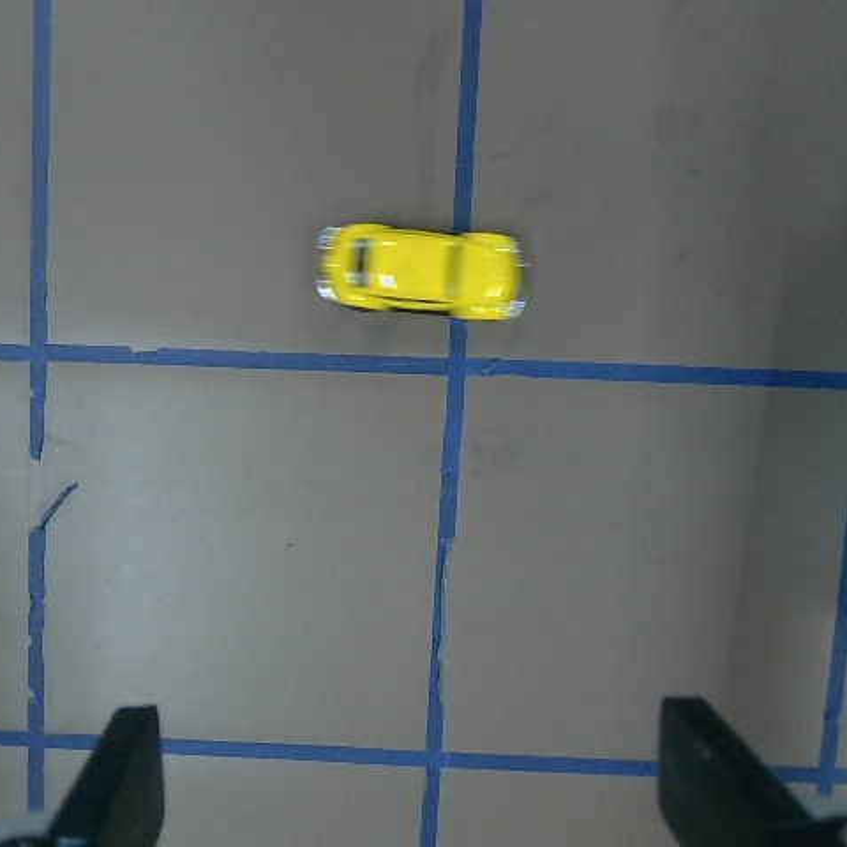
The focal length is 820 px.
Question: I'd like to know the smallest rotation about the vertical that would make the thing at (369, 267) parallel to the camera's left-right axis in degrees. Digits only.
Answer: 5

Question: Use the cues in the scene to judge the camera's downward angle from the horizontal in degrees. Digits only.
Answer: 83

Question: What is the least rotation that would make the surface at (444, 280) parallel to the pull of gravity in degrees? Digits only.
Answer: 88

